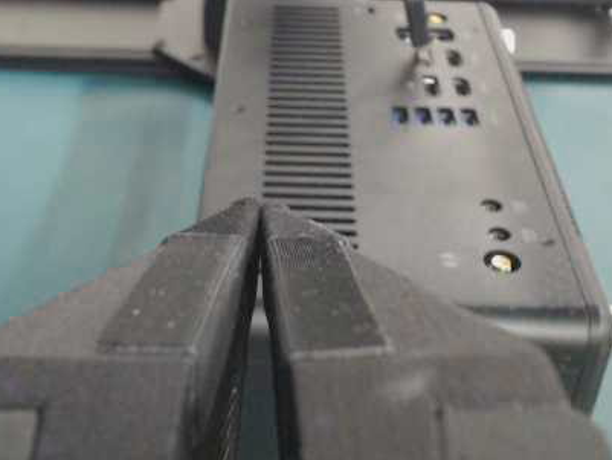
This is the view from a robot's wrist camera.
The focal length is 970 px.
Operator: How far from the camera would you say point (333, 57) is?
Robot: About 15.7 inches.
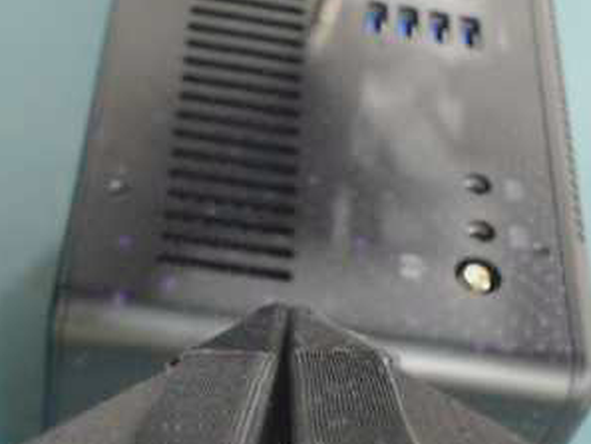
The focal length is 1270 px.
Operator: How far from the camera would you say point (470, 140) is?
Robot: About 12.2 inches.
